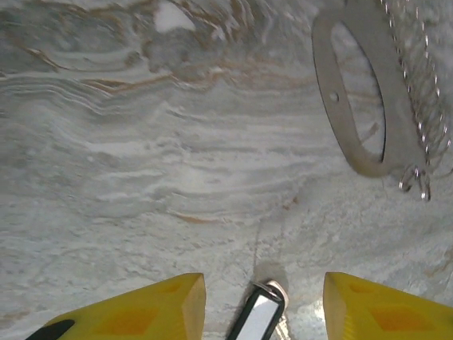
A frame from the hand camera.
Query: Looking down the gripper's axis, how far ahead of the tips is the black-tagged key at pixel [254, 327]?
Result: That'd be 5.3 cm.
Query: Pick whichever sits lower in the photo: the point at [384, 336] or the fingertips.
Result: The point at [384, 336] is lower in the photo.
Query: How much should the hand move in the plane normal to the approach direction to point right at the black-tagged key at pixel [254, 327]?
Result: Move the gripper 0.4 cm to the left and 8.3 cm down.
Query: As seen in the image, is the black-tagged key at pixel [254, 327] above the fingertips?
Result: No.
